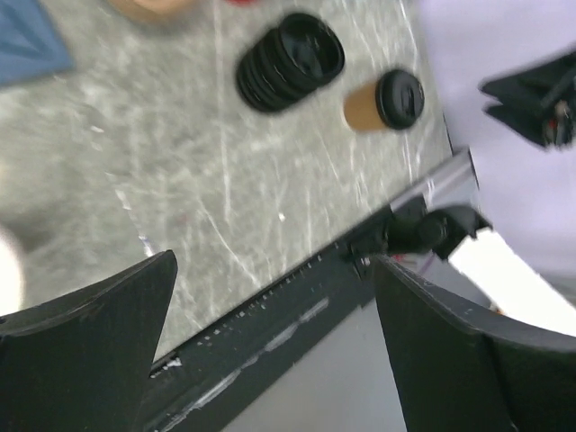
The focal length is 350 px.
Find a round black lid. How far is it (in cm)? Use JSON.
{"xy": [399, 90], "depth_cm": 46.1}
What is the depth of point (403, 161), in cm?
63.0
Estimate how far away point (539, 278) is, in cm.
43.8
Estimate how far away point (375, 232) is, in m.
0.578
